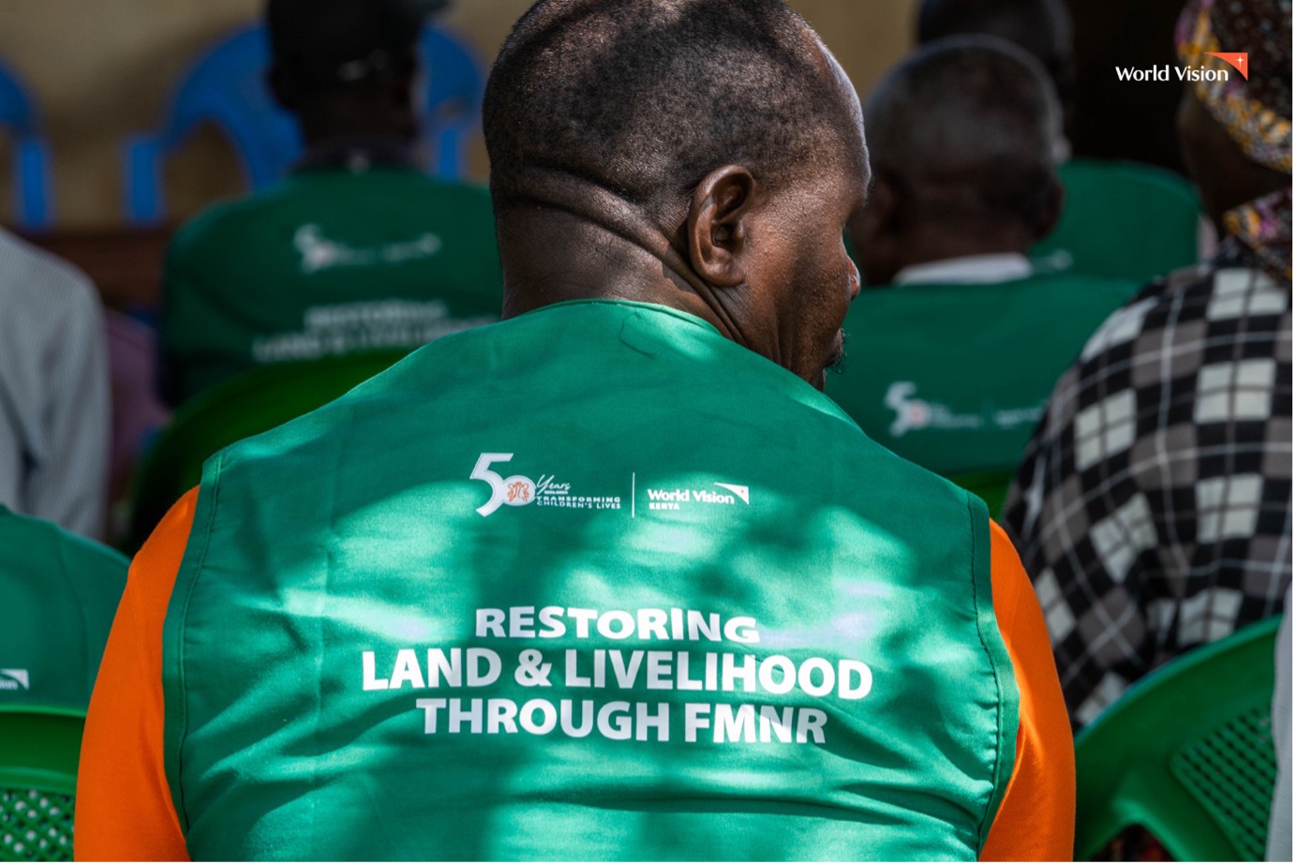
From the viewpoint of this photo, the green vest at (585,614) is 4.4 feet away.
Seen from the camera, the person in green vest in background at (964,262) lies at a depth of 8.5 feet.
The picture puts the spot at pixel (602,580) at a depth of 4.4 feet.
Between the orange shirt sleeve at (132,718) and the checkered black and white garment, the object deeper in the scene is the checkered black and white garment.
From the camera's viewpoint, the farther of the 50 years anniversary logo at (580,499) and the spot at pixel (67,626) is the spot at pixel (67,626).
